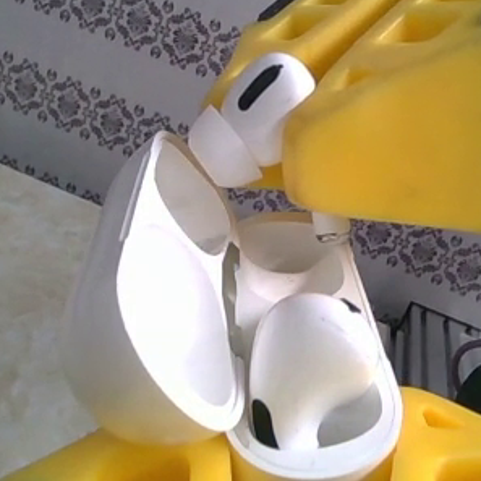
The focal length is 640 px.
If your gaze crosses the photo side to side and lands on the lid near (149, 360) later than the white earbud near (314, 347), which edge is it heading toward, right or left?
left

If the white earbud near (314, 347) were turned to face toward the lid, which way would it face in the image, right or left?
left

